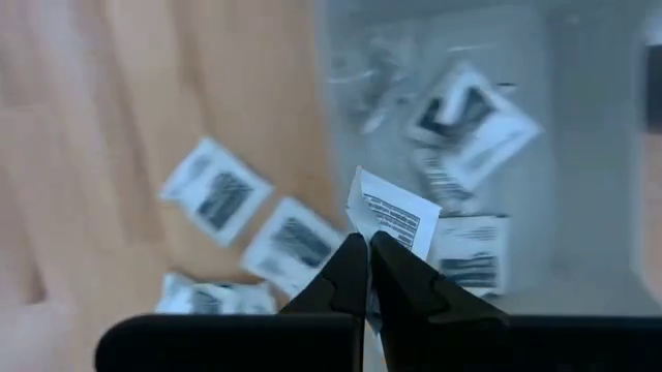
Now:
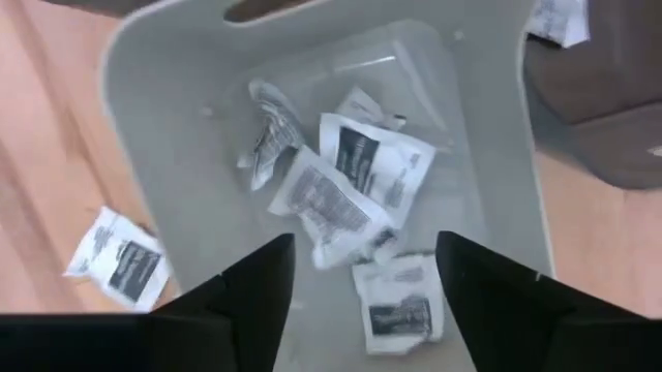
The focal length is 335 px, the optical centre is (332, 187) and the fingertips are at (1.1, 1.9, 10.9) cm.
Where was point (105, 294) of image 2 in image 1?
[189, 220]
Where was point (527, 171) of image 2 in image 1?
[629, 140]
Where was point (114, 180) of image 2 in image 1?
[223, 112]
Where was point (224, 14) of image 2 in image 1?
out of view
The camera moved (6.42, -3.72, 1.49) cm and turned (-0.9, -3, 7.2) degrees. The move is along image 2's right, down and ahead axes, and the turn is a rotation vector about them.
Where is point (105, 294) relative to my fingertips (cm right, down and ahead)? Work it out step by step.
Match in image 1: (189, 220)
Lens distortion: small
Corrected for the turn = (189, 220) rotated by (0.9, 3, -7.2) degrees = (214, 230)
Disparity in x = 214 - 105 = 109 px
Pixels from centre = 214 - 332 = -118 px
Depth = (focal length * move right - pixels from centre * move ahead) / disparity = (335 * 6.42 - (-118) * 1.49) / 109 = (2150.7 - (-175.82)) / 109 = 2326.52 / 109 = 21.3 cm
Right of the camera ~ -14.6 cm
Down from the camera ~ 6.9 cm
Offset = (right, down, depth) - fingertips = (-14.6, 6.9, 21.3) - (1.1, 1.9, 10.9) = (-15.7, 5.0, 10.4) cm
Between the fingers? no
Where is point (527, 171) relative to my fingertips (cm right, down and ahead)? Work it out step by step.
Match in image 1: (629, 140)
Lens distortion: small
Corrected for the turn = (629, 140) rotated by (0.9, 3, -7.2) degrees = (654, 92)
Disparity in x = 654 - 527 = 127 px
Pixels from centre = 654 - 332 = 322 px
Depth = (focal length * move right - pixels from centre * move ahead) / disparity = (335 * 6.42 - 322 * 1.49) / 127 = (2150.7 - 479.78) / 127 = 1670.92 / 127 = 13.2 cm
Right of the camera = (x - centre x) * depth / focal length = (527 - 332) * 13.2 / 335 = 7.7 cm
Down from the camera = (y - centre y) * depth / focal length = (171 - 187) * 13.2 / 335 = -0.6 cm
Offset = (right, down, depth) - fingertips = (7.7, -0.6, 13.2) - (1.1, 1.9, 10.9) = (6.6, -2.5, 2.3) cm
Between the fingers? no
